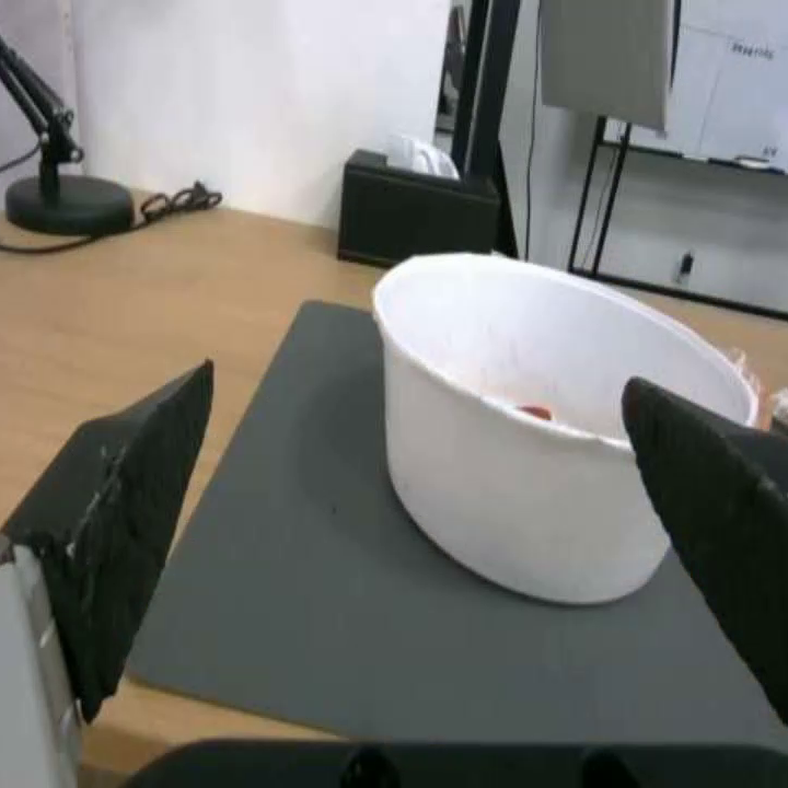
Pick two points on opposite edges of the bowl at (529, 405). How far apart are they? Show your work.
Physical size ≈ 21.3 cm
Edge pixels: (437, 544), (607, 289)
Size in the image = √((607 - 437)² + (544 - 289)²) = 306 px
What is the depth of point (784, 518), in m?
0.081
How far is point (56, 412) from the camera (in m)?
0.386
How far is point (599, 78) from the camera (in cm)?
167.2
